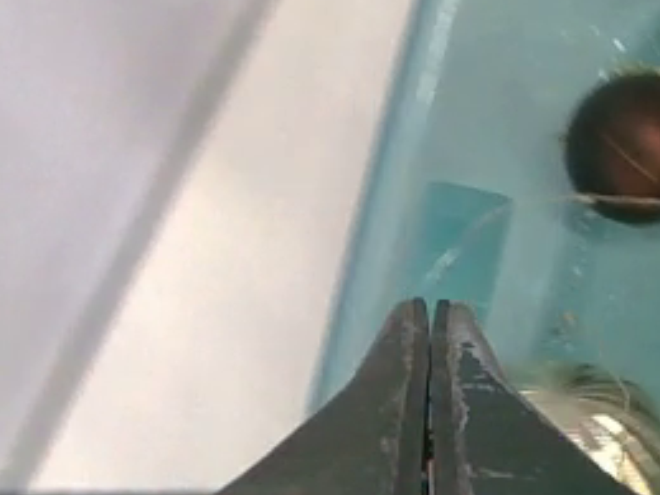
Query: Q: distance between pixel x=356, y=382 and pixel x=123, y=229? Use mm. Leave out the unit.
Result: 360
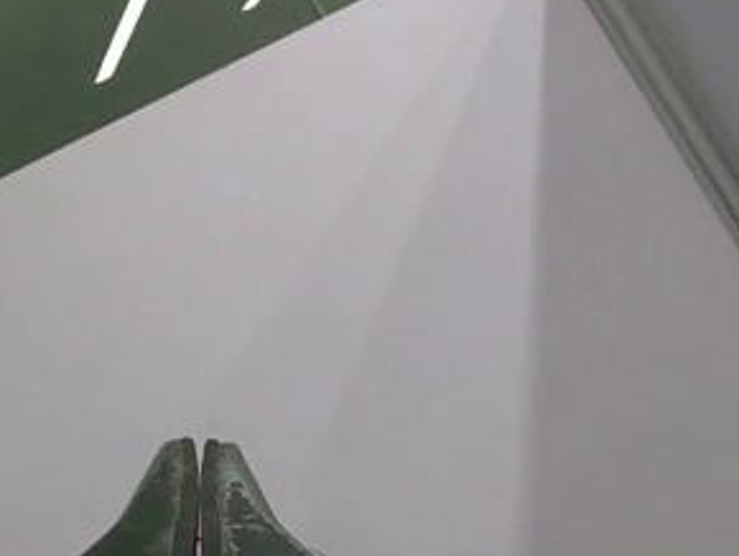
Query: Q: distance between pixel x=388, y=141 and pixel x=668, y=251? Use mm. Leave out the unit.
Result: 324
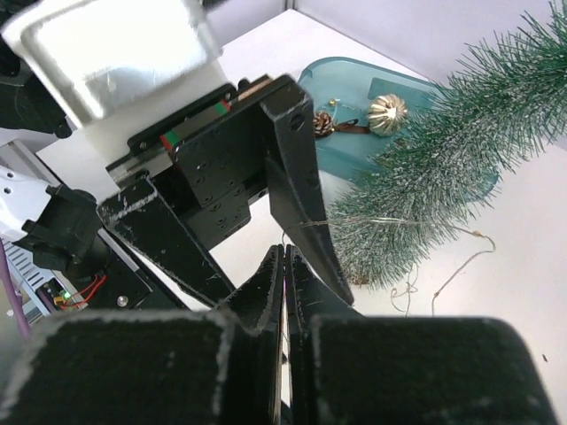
Query: Q: distance between pixel x=87, y=242 and pixel x=359, y=150? Use mm. Leave out the unit.
Result: 471
